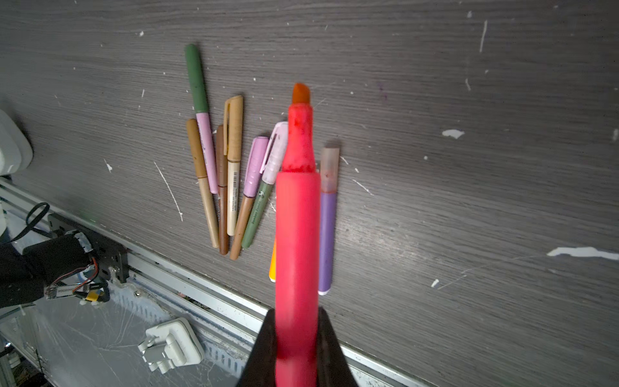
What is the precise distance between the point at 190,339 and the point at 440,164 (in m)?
0.359

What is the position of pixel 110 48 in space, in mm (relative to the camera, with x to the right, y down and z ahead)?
(-223, -165, 260)

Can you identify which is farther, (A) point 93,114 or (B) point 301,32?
(A) point 93,114

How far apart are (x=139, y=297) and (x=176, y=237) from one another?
145mm

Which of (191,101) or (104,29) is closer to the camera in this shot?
(191,101)

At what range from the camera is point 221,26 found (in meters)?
0.202

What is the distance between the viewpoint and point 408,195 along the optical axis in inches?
6.92

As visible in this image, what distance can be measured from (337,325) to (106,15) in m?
0.418

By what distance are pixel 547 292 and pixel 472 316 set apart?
0.168 ft

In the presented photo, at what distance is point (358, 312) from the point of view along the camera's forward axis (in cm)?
21.6

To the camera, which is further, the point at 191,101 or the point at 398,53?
the point at 191,101

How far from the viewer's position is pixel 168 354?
30.6 centimetres

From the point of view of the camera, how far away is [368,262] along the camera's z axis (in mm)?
200

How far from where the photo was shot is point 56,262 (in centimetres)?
32.3

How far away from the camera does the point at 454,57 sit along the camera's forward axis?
0.480ft

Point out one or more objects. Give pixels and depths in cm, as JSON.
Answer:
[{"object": "pink-red pen", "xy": [297, 214], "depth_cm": 6.7}]

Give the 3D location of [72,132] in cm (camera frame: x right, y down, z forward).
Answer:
(-33.9, -9.0, 32.7)

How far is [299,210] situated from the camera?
6.7cm
